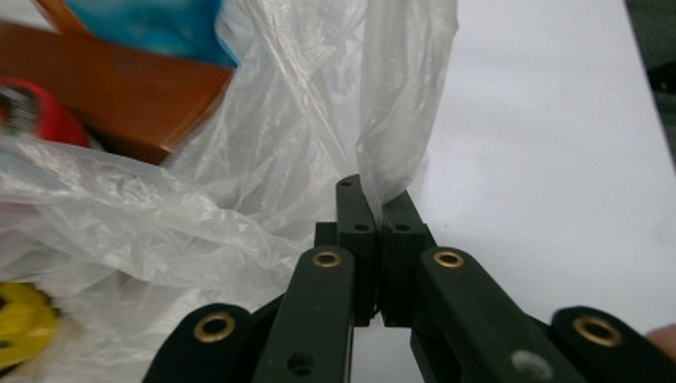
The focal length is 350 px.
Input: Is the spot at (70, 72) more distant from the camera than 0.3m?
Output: Nope.
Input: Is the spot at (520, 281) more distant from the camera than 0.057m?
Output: Yep.
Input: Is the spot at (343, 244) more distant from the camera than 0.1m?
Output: Nope.
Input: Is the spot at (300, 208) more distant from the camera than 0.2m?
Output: Nope.
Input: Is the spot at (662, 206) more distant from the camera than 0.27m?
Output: Nope.
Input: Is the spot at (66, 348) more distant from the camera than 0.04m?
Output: Yep.
